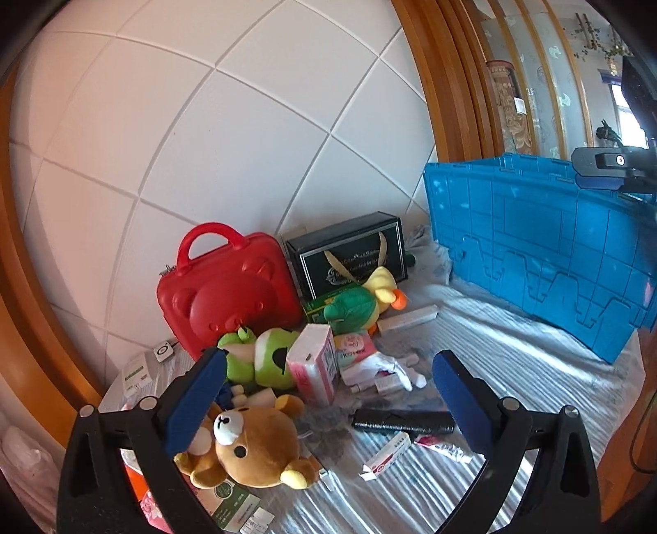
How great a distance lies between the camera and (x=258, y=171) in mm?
647

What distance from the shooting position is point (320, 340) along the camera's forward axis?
375 mm

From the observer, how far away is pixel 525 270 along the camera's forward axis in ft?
1.165

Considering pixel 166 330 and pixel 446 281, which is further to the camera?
pixel 166 330

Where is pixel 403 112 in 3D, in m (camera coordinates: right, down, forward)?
(0.294, -0.633, 0.785)

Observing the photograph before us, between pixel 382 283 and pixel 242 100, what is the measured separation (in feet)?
2.038

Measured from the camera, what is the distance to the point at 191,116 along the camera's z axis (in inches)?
19.79

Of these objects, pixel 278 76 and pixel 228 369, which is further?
pixel 278 76

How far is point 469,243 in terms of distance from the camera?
18.85 inches

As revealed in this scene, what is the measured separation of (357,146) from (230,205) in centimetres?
45.3

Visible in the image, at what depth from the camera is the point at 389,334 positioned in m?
0.505

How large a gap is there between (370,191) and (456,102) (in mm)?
555

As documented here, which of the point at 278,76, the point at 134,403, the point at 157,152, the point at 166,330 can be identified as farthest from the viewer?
the point at 166,330

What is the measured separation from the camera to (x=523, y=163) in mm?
543

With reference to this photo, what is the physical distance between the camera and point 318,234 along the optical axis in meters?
0.626

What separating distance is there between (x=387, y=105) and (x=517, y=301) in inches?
30.50

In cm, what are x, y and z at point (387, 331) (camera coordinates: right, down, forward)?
(12.5, 11.0, 50.2)

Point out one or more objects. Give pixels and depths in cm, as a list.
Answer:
- dark gift box (349, 255): 59.1 cm
- duck plush (361, 304): 46.3 cm
- blue crate (534, 246): 32.2 cm
- red bear-face case (223, 291): 46.3 cm
- brown bear plush (250, 447): 22.6 cm
- green frog plush (263, 357): 39.9 cm
